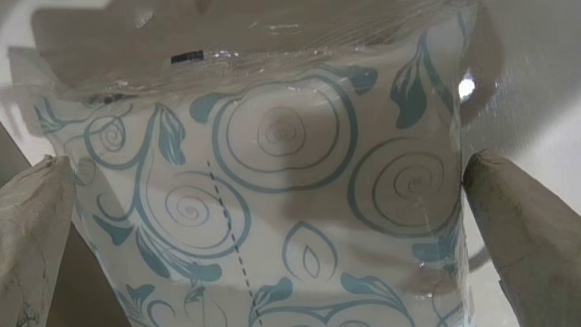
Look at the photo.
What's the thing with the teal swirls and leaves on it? A plastic-wrapped pack, likely tissues
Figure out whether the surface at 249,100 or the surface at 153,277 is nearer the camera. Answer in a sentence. Weighing the surface at 153,277 against the surface at 249,100 for camera distance, the nearer is the surface at 249,100.
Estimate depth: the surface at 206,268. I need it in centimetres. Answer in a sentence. From the viewpoint of this photo, the surface at 206,268 is 12.2 centimetres away.
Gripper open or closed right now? It's open, with the two fingers spread wide apart.
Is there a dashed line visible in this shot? Yes, a dark dashed line runs down the printed surface.
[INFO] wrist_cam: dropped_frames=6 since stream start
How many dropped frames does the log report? 6 frames
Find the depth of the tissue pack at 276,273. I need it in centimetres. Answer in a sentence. The tissue pack at 276,273 appears at a camera distance of 11.7 centimetres.
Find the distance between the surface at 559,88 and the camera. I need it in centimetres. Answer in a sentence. Along the camera's viewing axis, the surface at 559,88 is 14.7 centimetres out.
